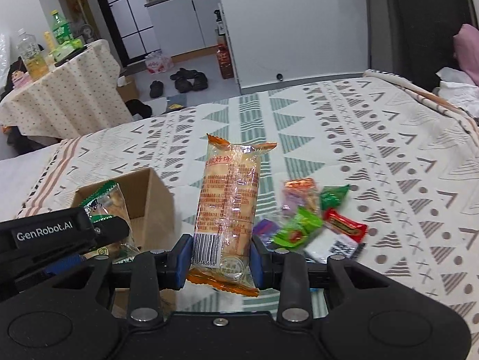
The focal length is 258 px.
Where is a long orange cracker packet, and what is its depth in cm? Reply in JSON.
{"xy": [231, 206], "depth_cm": 13.2}
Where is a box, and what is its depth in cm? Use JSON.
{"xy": [151, 196], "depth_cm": 32.8}
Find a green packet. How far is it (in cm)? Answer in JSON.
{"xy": [109, 200], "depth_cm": 20.5}
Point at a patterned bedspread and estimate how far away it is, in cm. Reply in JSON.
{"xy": [385, 157], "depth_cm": 39.4}
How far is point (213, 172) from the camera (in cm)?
14.3
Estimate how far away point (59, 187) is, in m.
0.594
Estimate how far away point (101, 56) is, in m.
0.892
